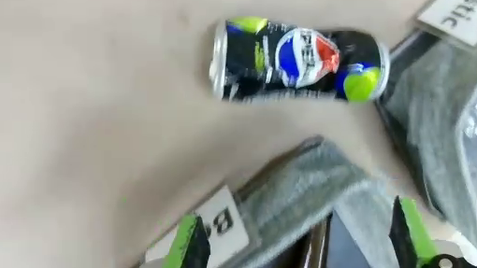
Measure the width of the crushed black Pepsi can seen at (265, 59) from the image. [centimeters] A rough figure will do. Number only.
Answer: 5
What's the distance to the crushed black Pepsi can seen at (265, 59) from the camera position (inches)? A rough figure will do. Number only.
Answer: 9
